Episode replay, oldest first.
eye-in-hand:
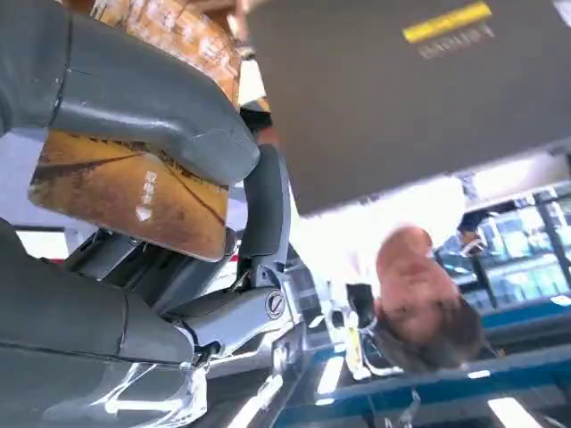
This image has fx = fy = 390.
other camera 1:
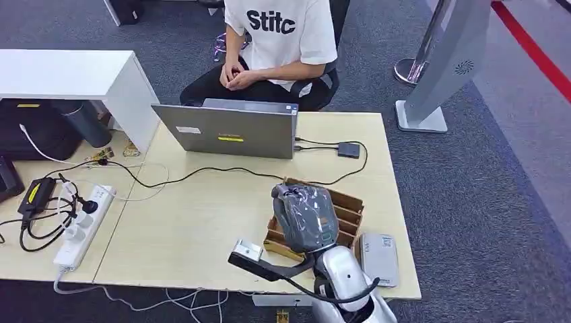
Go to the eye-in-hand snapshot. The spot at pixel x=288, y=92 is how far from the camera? 39.4cm
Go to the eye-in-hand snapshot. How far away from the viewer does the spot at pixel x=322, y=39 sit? 40.2cm
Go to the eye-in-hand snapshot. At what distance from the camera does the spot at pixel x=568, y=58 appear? 34.3cm
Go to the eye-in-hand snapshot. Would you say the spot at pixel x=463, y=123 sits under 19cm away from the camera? No
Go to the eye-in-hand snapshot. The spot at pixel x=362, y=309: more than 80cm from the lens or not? Yes
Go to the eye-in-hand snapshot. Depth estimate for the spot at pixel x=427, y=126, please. 35.3cm
